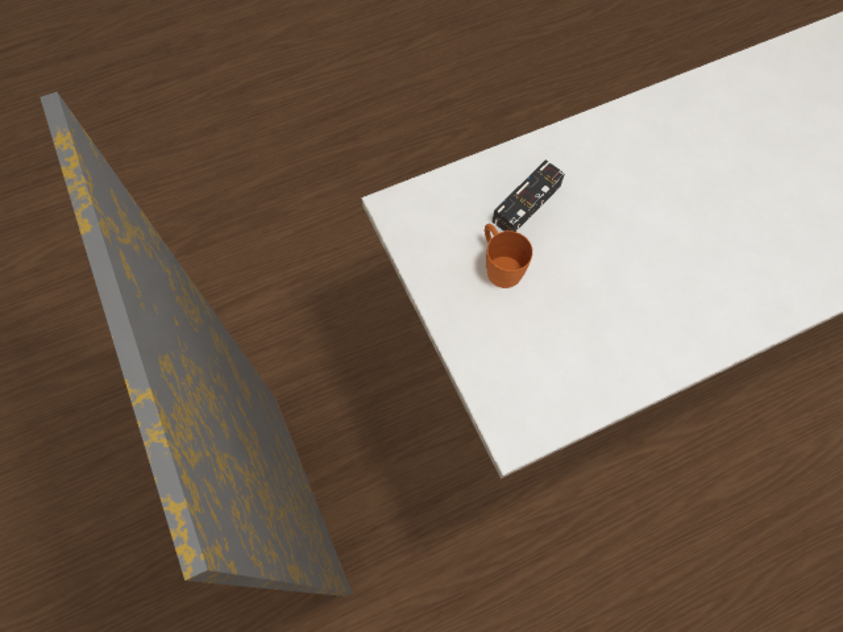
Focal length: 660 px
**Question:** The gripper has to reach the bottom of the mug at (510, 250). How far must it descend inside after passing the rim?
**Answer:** 3 inches

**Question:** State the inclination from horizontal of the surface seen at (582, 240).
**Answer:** 0 degrees

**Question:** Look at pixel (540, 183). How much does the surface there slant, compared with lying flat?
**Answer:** 1 degree

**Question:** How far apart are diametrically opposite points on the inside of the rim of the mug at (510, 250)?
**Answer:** 3 inches

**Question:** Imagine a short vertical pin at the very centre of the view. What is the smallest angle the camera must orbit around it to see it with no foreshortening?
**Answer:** 66 degrees

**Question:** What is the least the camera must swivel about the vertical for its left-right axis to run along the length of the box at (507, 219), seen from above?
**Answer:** 47 degrees

